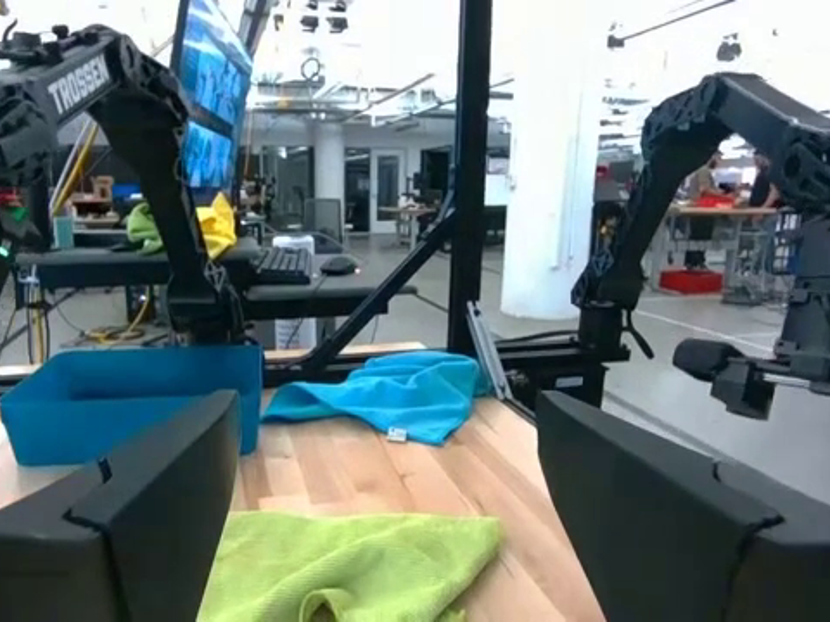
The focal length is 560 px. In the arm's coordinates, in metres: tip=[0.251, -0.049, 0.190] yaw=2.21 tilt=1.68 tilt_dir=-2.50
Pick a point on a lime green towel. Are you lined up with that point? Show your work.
Lime green towel: pixel (381, 567)
Where the gripper would land if it went straight down: below the picture
Error right in the picture: about 0.021 m
Error up in the picture: about 0.240 m
Picture right, in the arm's axes = (cos(yaw), sin(yaw)) = (cos(2.21), sin(2.21)) = (-0.597, 0.803)
Picture up, in the arm's axes = (-sin(yaw), cos(yaw)) = (-0.803, -0.597)
Move = error right * picture right + error up * picture up = 0.021 * (-0.597, 0.803) + 0.240 * (-0.803, -0.597) = (-0.205, -0.126) m
Target = tip + move = (0.251, -0.049) + (-0.205, -0.126) = (0.046, -0.175) m
Distance to move = sqrt((-0.205)^2 + (-0.126)^2) = 0.241 m
Lined up (within 0.02 m)? 0.241 >= 0.02, so no
